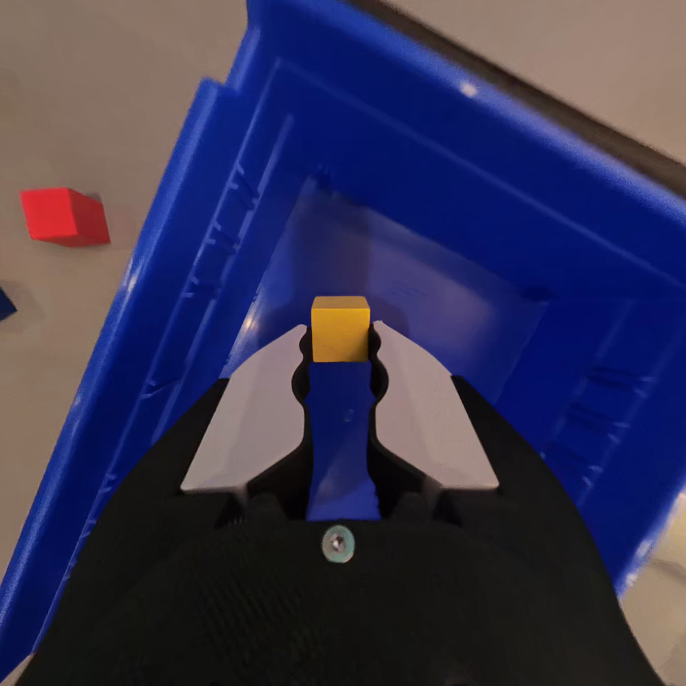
What's the range from the camera to point (143, 318) (cm)? Tell me briefly. -> Roughly 10.1cm.
I'd like the distance from the camera to point (214, 156). (in cm) Tell me briefly. -> Looks like 9.7cm.
delta depth point (309, 94) vs point (150, 542) (cm)? Tell me briefly. -> Roughly 5.8cm farther from the camera.
Calculate the distance from point (107, 62) to point (143, 318). (in cm) Tell me briefly. -> That's roughly 18.6cm.
Distance of point (214, 156) relative to point (56, 433) (cm)? Tell me briefly. -> About 22.2cm apart.
So which is further, point (56, 433) or point (641, 317)? Tell me briefly. -> Looks like point (56, 433).
How far is point (641, 317) away from point (150, 542) (cm)? Tell me briefly. -> roughly 21.3cm
